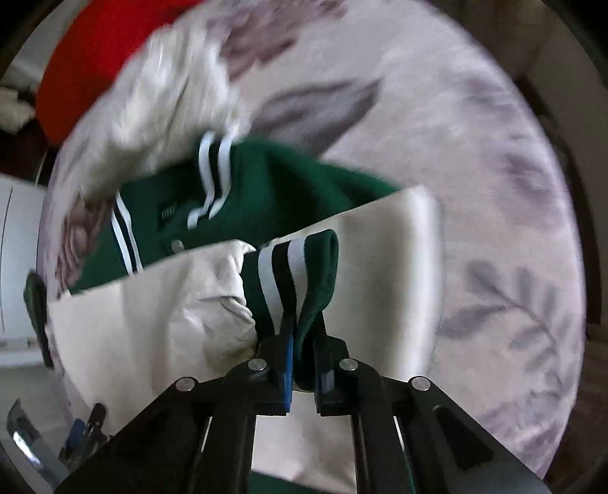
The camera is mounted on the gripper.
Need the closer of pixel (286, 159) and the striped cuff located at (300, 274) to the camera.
The striped cuff located at (300, 274).
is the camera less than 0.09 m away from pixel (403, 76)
no
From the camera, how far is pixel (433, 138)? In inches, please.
6.9 in.
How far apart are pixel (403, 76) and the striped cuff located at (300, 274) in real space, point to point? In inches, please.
That's roughly 10.1 in.
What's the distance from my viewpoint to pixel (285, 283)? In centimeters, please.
Roughly 12.4 cm from the viewpoint.
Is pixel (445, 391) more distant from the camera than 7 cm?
yes
